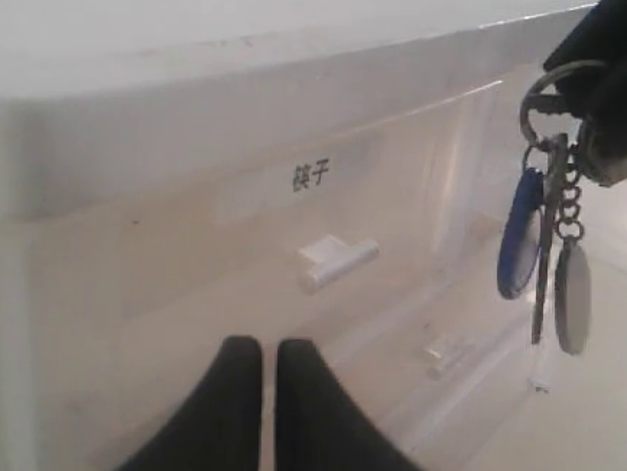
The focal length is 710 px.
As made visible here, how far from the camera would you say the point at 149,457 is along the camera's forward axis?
0.076m

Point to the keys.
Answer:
[549,257]

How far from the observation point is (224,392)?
9.5cm

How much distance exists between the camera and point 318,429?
0.086 meters

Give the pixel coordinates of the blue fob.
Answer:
(523, 234)

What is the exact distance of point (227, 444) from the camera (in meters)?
0.085

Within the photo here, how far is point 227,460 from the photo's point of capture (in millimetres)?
77

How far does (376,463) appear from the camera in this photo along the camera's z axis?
0.079 metres
